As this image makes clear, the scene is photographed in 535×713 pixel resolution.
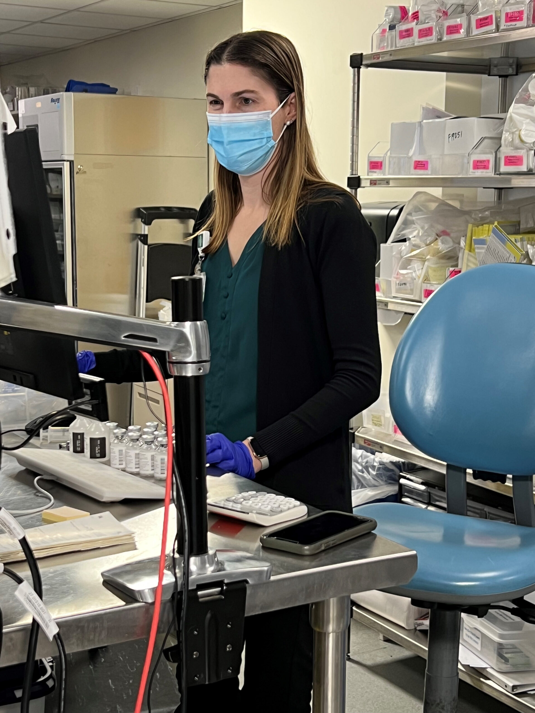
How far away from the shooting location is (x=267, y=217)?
158 cm

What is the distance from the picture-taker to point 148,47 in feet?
18.4

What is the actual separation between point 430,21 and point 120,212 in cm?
247

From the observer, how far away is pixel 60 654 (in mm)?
811

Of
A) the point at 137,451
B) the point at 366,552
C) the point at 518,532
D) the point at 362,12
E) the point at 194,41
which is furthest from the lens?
the point at 194,41

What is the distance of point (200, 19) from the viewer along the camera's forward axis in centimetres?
506

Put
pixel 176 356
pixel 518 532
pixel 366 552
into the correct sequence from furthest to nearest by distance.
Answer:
pixel 518 532, pixel 366 552, pixel 176 356

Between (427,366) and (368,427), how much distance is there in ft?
2.88

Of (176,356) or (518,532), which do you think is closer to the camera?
(176,356)

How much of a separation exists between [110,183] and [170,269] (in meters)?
0.53

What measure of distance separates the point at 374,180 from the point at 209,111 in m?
0.93

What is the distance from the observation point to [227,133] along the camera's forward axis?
1624 millimetres

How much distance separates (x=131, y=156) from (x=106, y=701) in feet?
11.3

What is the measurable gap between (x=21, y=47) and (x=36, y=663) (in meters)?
6.18

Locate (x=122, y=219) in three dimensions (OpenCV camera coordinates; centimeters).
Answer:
(-76, -71, 448)

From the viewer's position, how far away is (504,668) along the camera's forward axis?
2217 millimetres

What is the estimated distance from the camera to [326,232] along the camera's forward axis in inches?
58.9

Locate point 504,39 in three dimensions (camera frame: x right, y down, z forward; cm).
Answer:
(58, -78, 211)

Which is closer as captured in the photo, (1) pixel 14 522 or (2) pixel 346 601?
(1) pixel 14 522

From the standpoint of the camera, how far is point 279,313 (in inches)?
60.1

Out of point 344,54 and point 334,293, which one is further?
point 344,54

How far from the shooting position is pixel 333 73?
137 inches

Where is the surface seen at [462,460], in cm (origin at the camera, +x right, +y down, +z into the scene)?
(41, 22, 179)
